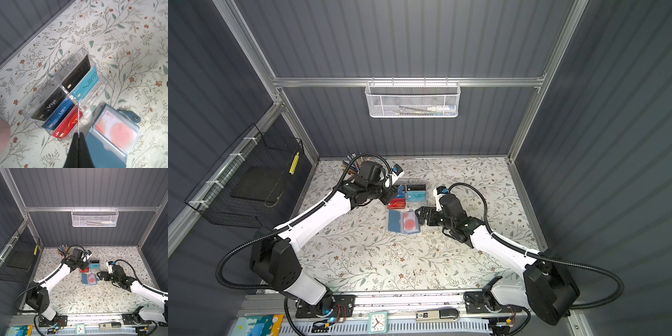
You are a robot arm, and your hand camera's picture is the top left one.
1. Could you tell me how far apart the spot at column 65, row 145 and the blue-grey card holder at column 100, row 148 really are? Answer in a sentence.
The actual distance between the spot at column 65, row 145 and the blue-grey card holder at column 100, row 148 is close to 10.2 cm.
2. Distance, the spot at column 96, row 85 to the spot at column 84, row 101? Answer in a sentence.
The distance from the spot at column 96, row 85 to the spot at column 84, row 101 is 5.8 cm.
3. So how far away from us is the spot at column 29, row 113 in this picture? Answer in a sentence.
The z-distance from the camera to the spot at column 29, row 113 is 19.6 cm.
